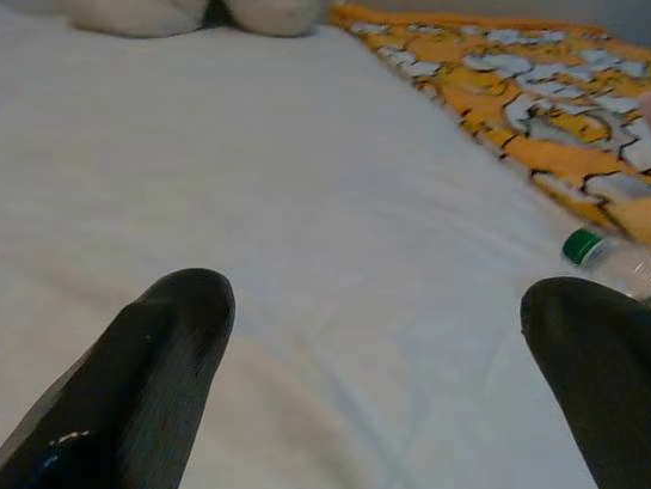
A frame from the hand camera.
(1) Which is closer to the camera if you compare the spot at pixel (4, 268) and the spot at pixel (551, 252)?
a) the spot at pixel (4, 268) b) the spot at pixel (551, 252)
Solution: a
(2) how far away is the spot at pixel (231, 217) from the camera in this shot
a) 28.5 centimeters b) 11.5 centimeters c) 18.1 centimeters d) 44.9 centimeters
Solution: d
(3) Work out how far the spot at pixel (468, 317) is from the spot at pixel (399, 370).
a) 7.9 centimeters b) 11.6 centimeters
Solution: a
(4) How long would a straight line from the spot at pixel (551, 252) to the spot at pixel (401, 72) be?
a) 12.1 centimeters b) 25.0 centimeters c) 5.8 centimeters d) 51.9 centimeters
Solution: d
